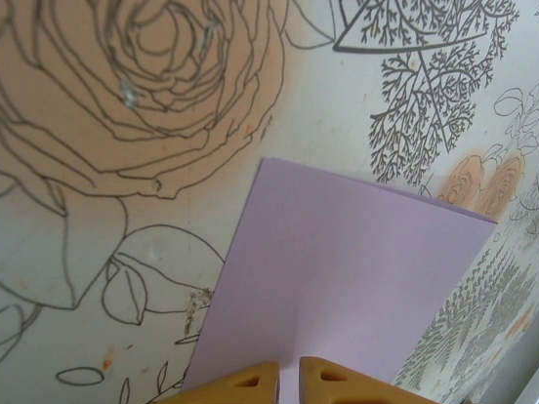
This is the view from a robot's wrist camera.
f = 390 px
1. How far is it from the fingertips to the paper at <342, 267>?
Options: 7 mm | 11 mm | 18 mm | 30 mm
30 mm
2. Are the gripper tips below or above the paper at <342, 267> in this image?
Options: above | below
below
